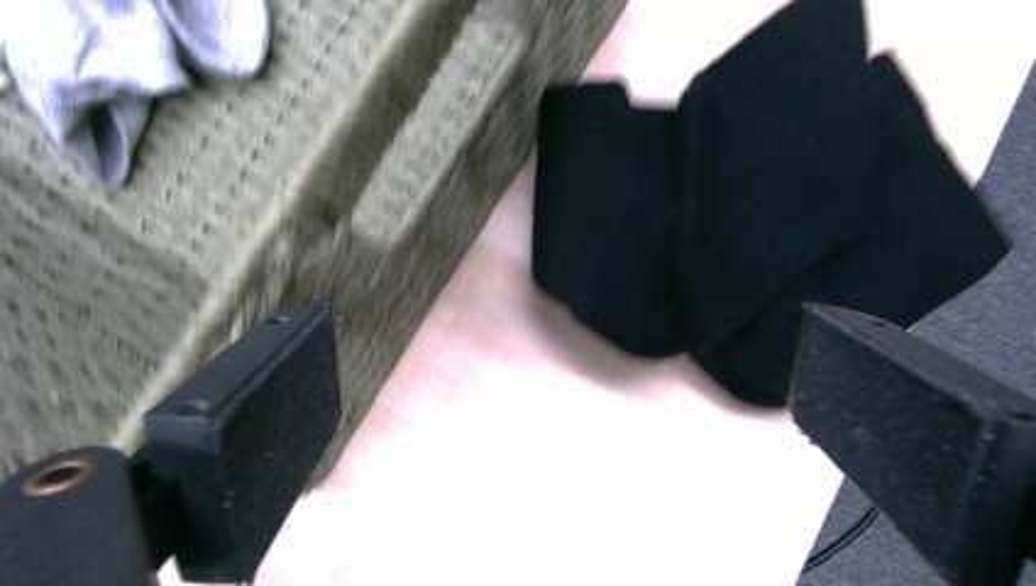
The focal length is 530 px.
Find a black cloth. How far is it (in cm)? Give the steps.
Location: (748, 201)
Opposite edges: (571, 304), (912, 95)
Span in pixels = sqrt((912 - 571)^2 + (304 - 95)^2) = 400 px
Actual span: about 16.1 cm
Distance = focal length * actual span / span in pixels = 530 * 16.1 / 400 = 21.3 cm
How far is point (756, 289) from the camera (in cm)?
20.2
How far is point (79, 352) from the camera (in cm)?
23.1
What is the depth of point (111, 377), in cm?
22.6
